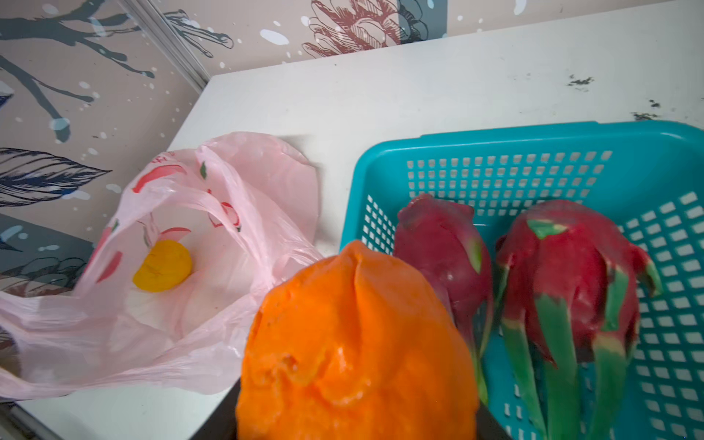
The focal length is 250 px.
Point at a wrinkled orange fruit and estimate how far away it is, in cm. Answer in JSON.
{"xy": [167, 264], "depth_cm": 35.0}
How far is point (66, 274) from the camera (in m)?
0.48
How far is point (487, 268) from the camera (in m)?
0.21
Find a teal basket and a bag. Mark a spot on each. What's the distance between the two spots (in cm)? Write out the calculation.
Teal basket: pixel (629, 168), depth ≈ 20.0 cm
Bag: pixel (226, 197), depth ≈ 29.8 cm
Gap across the image ≈ 37.8 cm
Depth gap = 29.8 − 20.0 = 9.8 cm
Total distance = √(gap across the image² + depth gap²) = √(37.8² + 9.8²) = 39.0 cm
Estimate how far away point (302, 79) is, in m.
0.54
